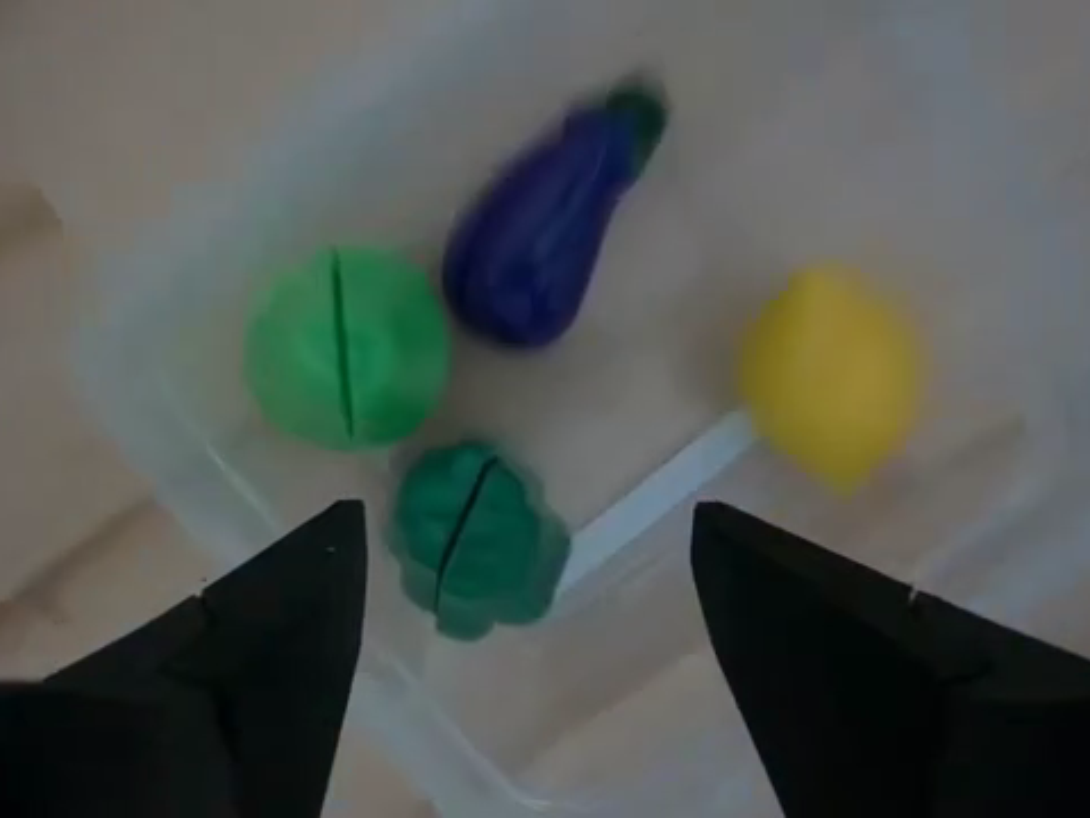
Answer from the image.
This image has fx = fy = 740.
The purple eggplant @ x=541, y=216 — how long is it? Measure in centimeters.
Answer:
approx. 6.5 cm
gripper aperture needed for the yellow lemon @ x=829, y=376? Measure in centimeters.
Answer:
approx. 4.8 cm
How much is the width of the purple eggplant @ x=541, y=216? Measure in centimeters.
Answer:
approx. 2.9 cm
